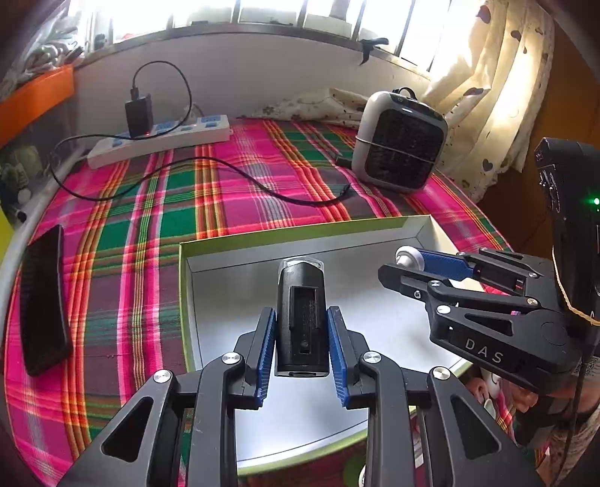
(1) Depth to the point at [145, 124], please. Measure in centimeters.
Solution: 26.1
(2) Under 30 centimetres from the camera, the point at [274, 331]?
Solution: Yes.
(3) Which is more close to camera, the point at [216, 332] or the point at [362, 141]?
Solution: point at [216, 332]
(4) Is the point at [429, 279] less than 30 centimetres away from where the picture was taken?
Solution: Yes.
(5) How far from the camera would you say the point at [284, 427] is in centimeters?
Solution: 11.2
